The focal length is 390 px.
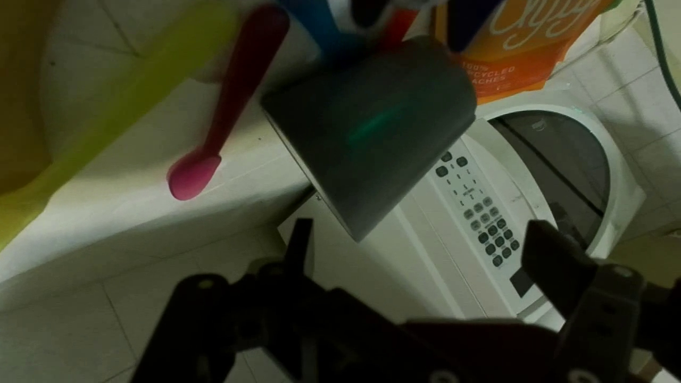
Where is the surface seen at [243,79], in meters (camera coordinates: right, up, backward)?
(-0.045, 0.051, -0.174)

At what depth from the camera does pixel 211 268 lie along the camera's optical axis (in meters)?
0.488

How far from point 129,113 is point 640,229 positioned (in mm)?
838

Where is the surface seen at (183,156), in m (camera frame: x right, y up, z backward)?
(-0.092, 0.021, -0.224)

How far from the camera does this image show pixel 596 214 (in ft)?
1.652

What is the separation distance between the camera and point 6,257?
217mm

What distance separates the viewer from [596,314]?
0.090m

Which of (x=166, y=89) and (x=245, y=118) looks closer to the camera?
(x=166, y=89)

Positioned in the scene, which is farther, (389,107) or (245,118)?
(245,118)

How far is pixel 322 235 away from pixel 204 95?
32.2 cm

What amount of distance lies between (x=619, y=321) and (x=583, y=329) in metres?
0.011

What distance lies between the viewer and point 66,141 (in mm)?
143

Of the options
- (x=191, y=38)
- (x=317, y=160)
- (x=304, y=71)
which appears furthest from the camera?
(x=304, y=71)

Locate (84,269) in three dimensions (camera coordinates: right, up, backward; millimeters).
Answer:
(-214, -63, -322)

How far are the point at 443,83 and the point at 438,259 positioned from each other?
0.207 metres

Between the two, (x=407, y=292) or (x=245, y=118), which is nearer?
(x=245, y=118)

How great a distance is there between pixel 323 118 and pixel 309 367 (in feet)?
0.384

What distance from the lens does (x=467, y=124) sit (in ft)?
0.710

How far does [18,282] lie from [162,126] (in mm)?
183

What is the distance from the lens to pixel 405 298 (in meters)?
0.413

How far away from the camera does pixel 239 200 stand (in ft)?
1.254

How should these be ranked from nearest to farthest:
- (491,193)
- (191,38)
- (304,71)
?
(191,38) < (304,71) < (491,193)

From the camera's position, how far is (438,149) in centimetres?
20.8
